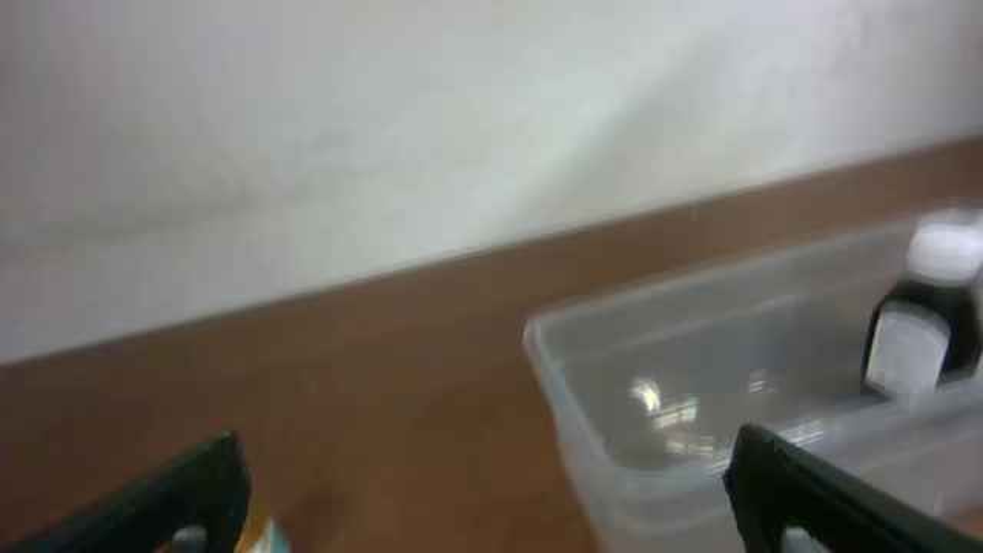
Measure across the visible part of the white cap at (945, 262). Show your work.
Physical size ≈ 3.3 cm
Edge pixels: (945, 225), (945, 283)
Size in the image = 283 - 225 = 58 px
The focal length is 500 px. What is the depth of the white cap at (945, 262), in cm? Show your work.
Distance from the camera = focal length * physical size / size in the image = 500 * 3.3 / 58 = 28.4 cm
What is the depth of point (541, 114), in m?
0.584
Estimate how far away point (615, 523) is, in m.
0.208
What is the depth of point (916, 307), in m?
0.284
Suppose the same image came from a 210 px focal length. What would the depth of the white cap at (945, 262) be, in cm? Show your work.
Distance from the camera = focal length * physical size / size in the image = 210 * 3.3 / 58 = 11.9 cm
